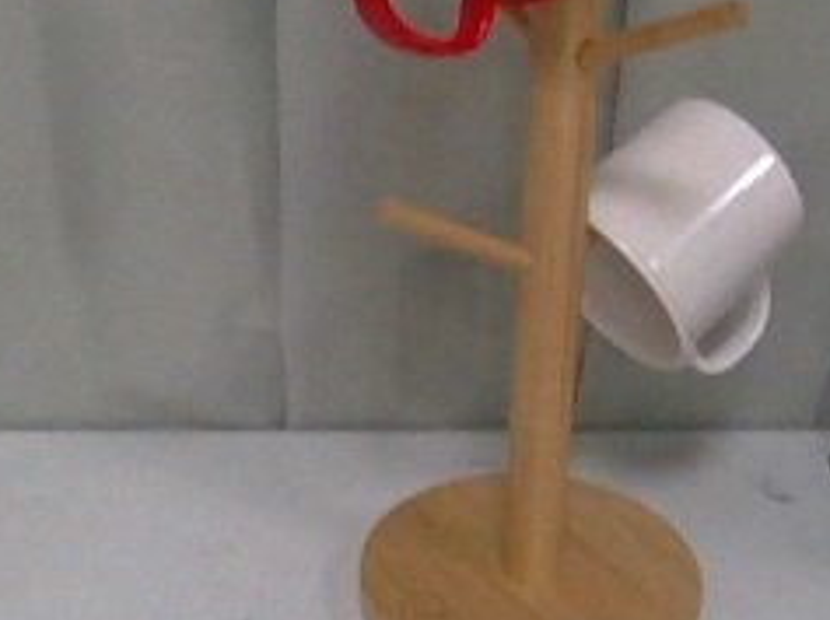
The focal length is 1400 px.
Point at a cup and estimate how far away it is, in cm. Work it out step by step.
Position in the image: (691, 204)
Endpoints: (642, 363), (726, 111)
Size in the image = sqrt((726 - 642)**2 + (363 - 111)**2) = 266 px
Physical size ~ 9.1 cm
Depth = focal length * physical size / size in the image = 1400 * 9.1 / 266 = 47.9 cm
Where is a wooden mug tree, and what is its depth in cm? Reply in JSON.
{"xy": [492, 572], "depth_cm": 51.6}
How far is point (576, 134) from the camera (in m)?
0.422
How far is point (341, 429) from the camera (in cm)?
62.3
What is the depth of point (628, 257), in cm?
44.6
